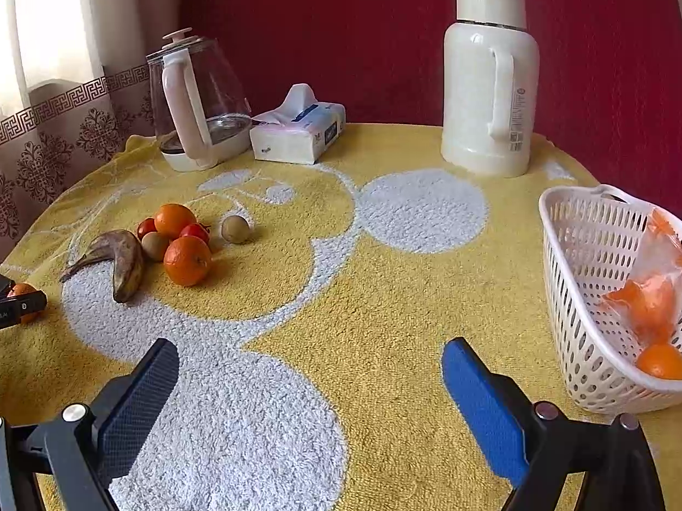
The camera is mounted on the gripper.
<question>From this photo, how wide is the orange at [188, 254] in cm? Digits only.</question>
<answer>3.8</answer>
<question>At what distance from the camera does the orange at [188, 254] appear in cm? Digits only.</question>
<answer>24.3</answer>
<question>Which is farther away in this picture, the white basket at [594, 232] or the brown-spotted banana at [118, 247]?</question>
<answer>brown-spotted banana</answer>
